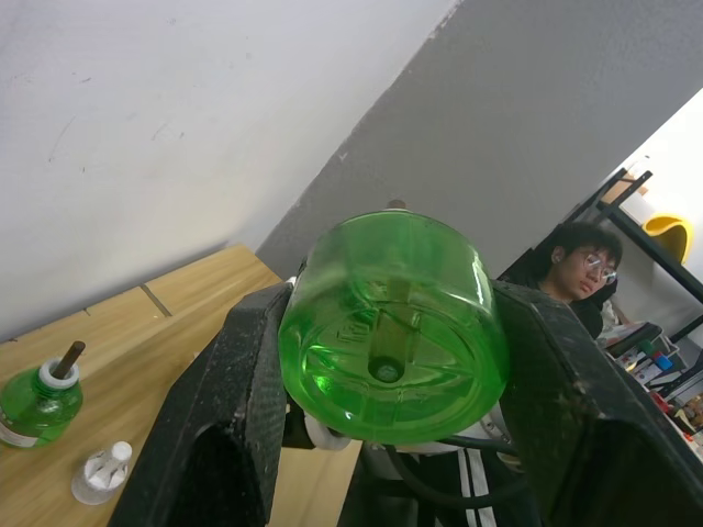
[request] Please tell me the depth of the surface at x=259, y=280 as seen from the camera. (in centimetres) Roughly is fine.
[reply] Approximately 59 cm
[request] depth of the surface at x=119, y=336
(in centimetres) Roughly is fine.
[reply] Approximately 37 cm
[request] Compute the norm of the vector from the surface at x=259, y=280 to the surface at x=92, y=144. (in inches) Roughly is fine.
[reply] Approximately 14 in
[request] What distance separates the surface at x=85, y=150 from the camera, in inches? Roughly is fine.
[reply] Approximately 10 in
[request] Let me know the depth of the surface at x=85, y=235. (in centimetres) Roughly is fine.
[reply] Approximately 32 cm
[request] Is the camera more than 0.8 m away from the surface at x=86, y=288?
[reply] Nope
